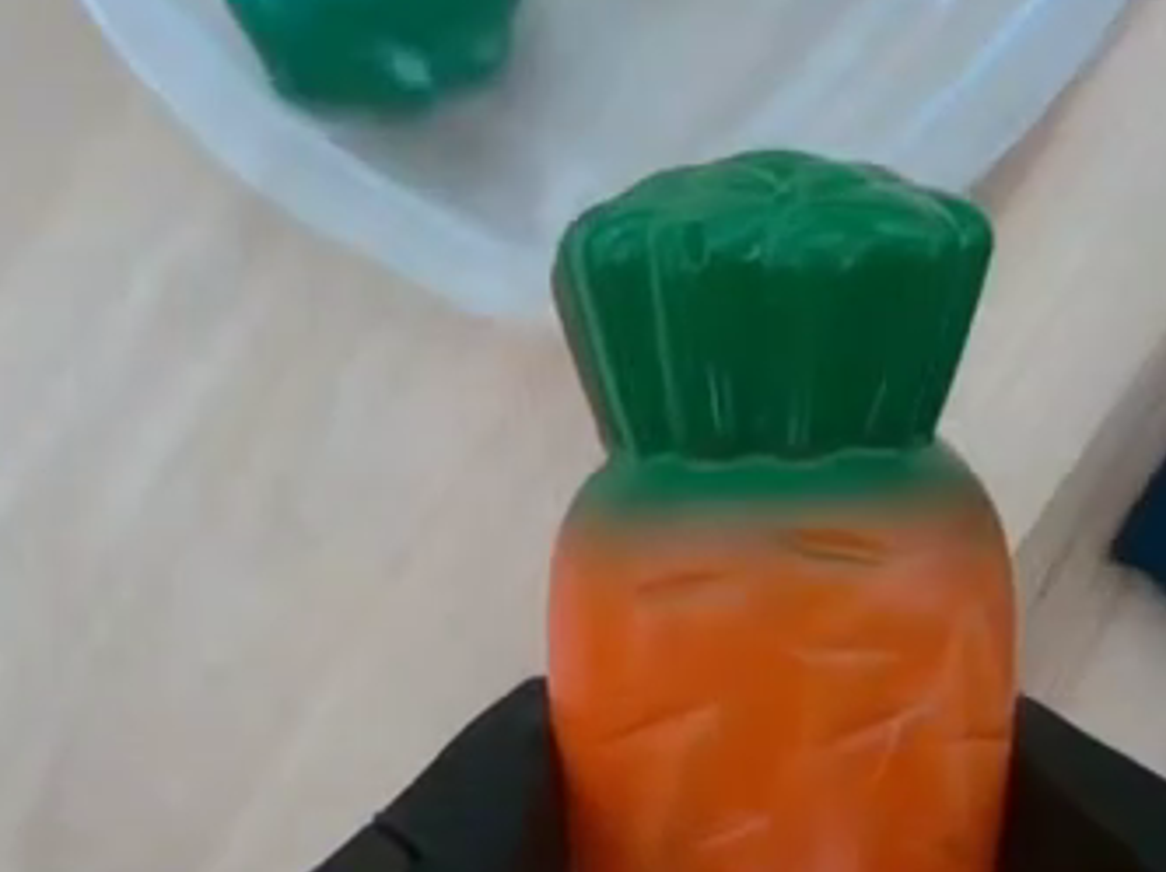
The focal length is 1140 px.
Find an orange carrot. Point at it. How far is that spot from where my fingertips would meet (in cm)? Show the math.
Where the fingertips would meet: pixel (804, 752), depth: about 11.0 cm
Orange carrot: pixel (779, 793), depth: about 8.1 cm
Ahead = object depth - fingertip depth = 8.1 - 11.0 = -2.9 cm
Right of the fingertips: about -0.4 cm
Down from the fingertips: about -0.2 cm
Distance = sqrt(ahead^2 + right^2 + down^2) = sqrt((-2.9)^2 + (-0.4)^2 + (-0.2)^2) = 2.9 cm
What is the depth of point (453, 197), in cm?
21.2
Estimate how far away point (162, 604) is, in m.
0.211
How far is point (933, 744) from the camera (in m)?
0.082
